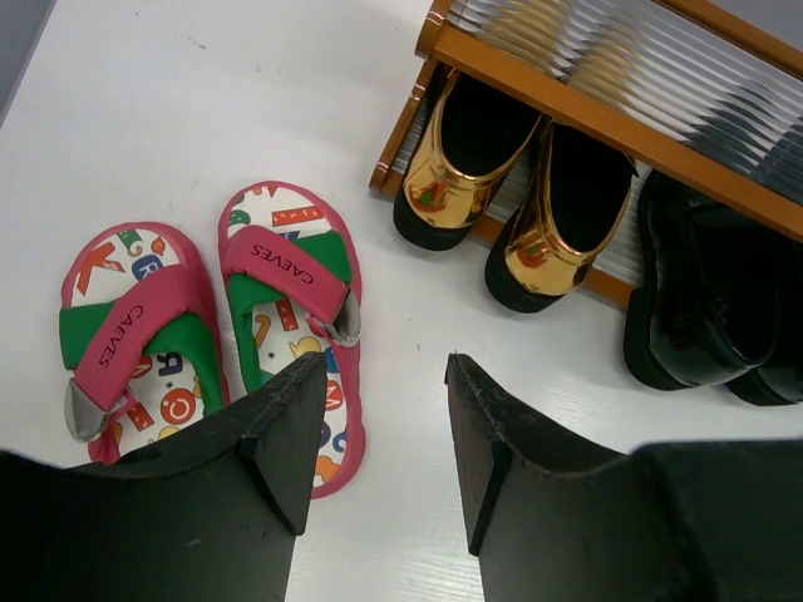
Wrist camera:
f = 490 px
In the gripper's forward direction, the gap from the tips to the loafer seen at (547, 247) measures 17.0 centimeters.
The off-center distance of the loafer seen at (547, 247) from the gripper centerline is 10.7 centimeters right.
